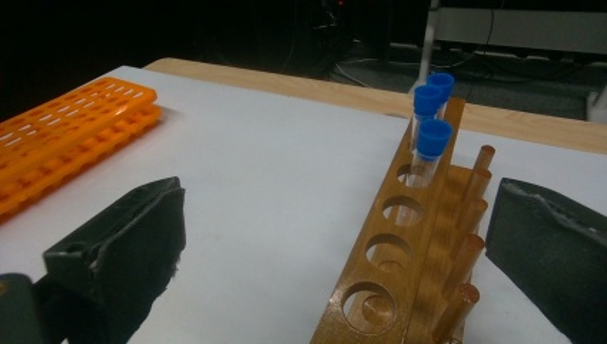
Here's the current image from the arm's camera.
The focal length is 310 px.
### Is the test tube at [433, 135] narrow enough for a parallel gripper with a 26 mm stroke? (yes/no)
yes

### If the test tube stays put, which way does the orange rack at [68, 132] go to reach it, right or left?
right

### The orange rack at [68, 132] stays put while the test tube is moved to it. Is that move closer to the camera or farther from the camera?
farther

